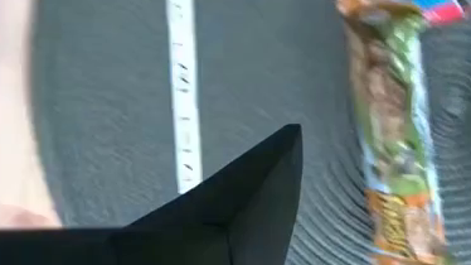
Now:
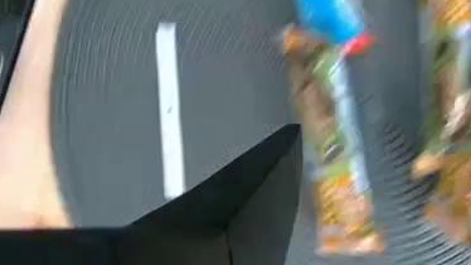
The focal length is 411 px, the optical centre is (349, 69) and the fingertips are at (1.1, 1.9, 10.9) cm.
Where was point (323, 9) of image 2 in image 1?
out of view
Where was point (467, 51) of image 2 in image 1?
out of view
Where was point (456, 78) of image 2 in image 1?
out of view
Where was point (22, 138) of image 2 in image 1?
out of view
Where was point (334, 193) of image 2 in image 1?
[402, 212]
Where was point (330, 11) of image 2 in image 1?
out of view
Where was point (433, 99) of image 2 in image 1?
out of view
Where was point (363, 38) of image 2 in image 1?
[451, 6]
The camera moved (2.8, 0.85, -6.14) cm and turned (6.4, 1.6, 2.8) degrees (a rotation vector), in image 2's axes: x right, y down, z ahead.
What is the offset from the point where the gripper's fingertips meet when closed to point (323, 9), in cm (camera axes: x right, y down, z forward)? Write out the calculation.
Same point in image 1: out of view, so can't triangulate
Depth: about 22.1 cm
Right of the camera = (x - centre x) * depth / focal length = (323 - 349) * 22.1 / 411 = -1.4 cm
Down from the camera = (y - centre y) * depth / focal length = (9 - 69) * 22.1 / 411 = -3.2 cm
From the fingertips = (right, down, depth) - fingertips = (-1.4, -3.2, 22.1) - (1.1, 1.9, 10.9) = (-2.5, -5.1, 11.2) cm
Would closing now pinch that exact spot? no
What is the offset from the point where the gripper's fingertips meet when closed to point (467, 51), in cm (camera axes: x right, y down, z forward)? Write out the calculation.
Same point in image 1: out of view, so can't triangulate
Depth: about 22.8 cm
Right of the camera = (x - centre x) * depth / focal length = (467 - 349) * 22.8 / 411 = 6.5 cm
Down from the camera = (y - centre y) * depth / focal length = (51 - 69) * 22.8 / 411 = -1.0 cm
From the fingertips = (right, down, depth) - fingertips = (6.5, -1.0, 22.8) - (1.1, 1.9, 10.9) = (5.4, -2.9, 11.9) cm
Would closing now pinch that exact spot? no
